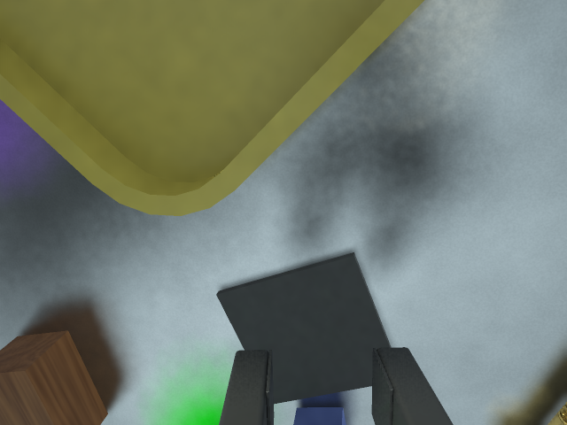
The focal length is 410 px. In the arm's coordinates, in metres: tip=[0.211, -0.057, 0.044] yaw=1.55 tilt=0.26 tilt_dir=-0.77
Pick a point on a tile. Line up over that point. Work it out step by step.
Tile: pixel (310, 327)
Going straight down, the gripper lands at: (332, 301)
Error right in the image ≈ -0.010 m
Error up in the image ≈ -0.014 m
Image right, in the arm's axes = (cos(yaw), sin(yaw)) = (cos(1.55), sin(1.55)) = (0.021, 1.000)
Image up, in the arm's axes = (-sin(yaw), cos(yaw)) = (-1.000, 0.021)
Move = error right · image right + error up · image up = -0.010 · (0.021, 1.000) + (-0.014) · (-1.000, 0.021) = (0.014, -0.010) m
Goal = tip + move = (0.211, -0.057) + (0.014, -0.010) = (0.225, -0.067) m
Length of the move = √(0.014² + (-0.010)²) = 0.017 m
Already lined up (within 0.02 m)? 0.017 < 0.02, so yes
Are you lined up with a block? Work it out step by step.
Block: pixel (47, 383)
Going straight down, the gripper lands at: (332, 301)
Error right in the image ≈ -0.131 m
Error up in the image ≈ -0.046 m
Image right, in the arm's axes = (cos(yaw), sin(yaw)) = (cos(1.55), sin(1.55)) = (0.021, 1.000)
Image up, in the arm's axes = (-sin(yaw), cos(yaw)) = (-1.000, 0.021)
Move = error right · image right + error up · image up = -0.131 · (0.021, 1.000) + (-0.046) · (-1.000, 0.021) = (0.043, -0.132) m
Goal = tip + move = (0.211, -0.057) + (0.043, -0.132) = (0.254, -0.189) m
Length of the move = √(0.043² + (-0.132)²) = 0.139 m
Lined up (within 0.02 m)? 0.139 ≥ 0.02, so no
